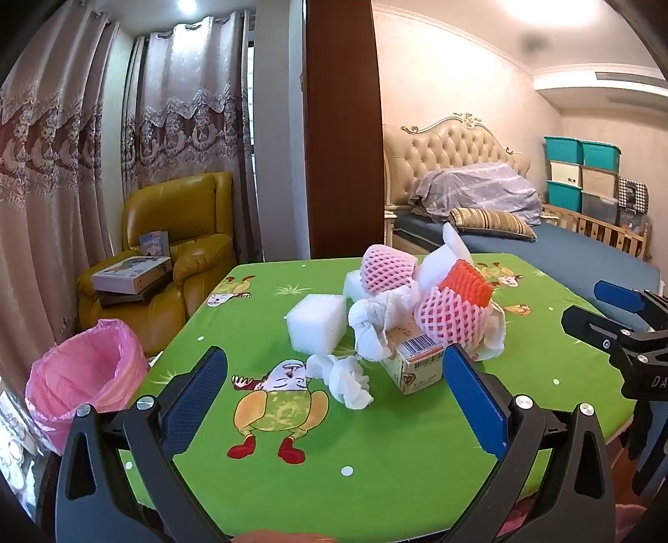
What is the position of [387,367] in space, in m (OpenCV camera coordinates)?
(0.058, 0.105, 0.278)

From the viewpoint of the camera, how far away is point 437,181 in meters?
1.667

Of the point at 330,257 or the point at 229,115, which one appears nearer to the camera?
the point at 330,257

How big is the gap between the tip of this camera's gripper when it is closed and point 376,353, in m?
0.127

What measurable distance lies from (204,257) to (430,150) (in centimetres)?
196.0

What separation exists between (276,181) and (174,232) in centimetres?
74.5

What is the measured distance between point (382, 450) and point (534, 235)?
1.597 meters

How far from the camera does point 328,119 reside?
758 mm

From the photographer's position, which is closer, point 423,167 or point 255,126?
point 255,126

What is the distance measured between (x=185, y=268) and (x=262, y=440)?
3.204 feet

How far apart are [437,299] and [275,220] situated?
1.554 metres

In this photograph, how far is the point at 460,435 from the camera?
19.0 cm

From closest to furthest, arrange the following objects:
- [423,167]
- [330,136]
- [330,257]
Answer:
[330,136], [330,257], [423,167]

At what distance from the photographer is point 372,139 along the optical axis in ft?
2.663

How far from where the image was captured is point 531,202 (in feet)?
5.541

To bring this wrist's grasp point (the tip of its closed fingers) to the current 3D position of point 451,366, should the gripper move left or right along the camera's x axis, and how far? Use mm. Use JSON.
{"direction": "right", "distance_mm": 53}

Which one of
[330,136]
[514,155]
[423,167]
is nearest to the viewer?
[330,136]

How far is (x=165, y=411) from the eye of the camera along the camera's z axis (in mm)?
61

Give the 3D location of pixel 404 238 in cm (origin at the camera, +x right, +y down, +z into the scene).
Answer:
(52.8, -29.3, 195.1)

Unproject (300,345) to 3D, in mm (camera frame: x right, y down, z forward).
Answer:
(-45, 88, 317)

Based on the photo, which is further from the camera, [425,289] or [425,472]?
[425,289]

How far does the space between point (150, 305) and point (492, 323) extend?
1185mm

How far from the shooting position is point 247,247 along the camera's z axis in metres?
1.822

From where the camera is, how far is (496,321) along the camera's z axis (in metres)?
0.255

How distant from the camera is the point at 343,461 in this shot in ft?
0.597

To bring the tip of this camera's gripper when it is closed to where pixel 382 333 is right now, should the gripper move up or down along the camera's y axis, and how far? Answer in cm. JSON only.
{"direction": "down", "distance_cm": 2.2}

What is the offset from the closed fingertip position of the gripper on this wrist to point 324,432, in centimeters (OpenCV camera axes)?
(-1.1, 11.4, 8.3)
